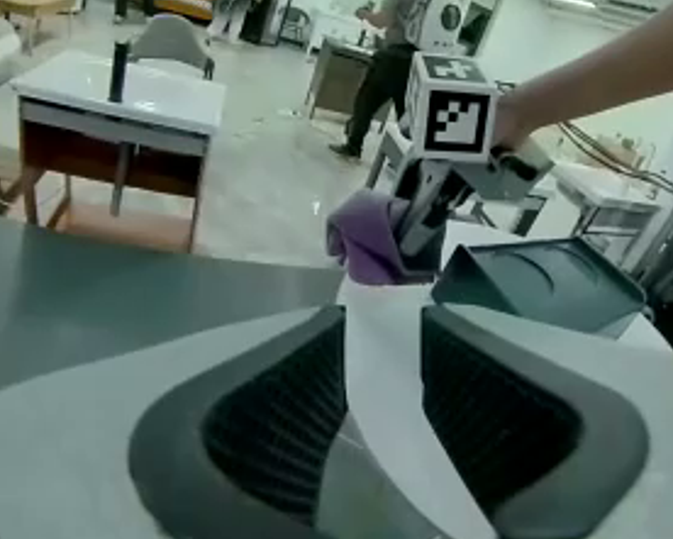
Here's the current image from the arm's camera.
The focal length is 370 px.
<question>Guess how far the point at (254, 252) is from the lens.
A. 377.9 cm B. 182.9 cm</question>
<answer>B</answer>
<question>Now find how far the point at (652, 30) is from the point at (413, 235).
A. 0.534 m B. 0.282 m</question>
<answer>B</answer>
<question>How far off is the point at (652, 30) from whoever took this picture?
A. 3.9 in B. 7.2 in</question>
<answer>B</answer>
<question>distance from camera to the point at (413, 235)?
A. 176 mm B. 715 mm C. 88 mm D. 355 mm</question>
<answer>D</answer>
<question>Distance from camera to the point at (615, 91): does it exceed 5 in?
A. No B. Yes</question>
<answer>B</answer>
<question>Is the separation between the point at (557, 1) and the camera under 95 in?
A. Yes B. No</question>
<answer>B</answer>
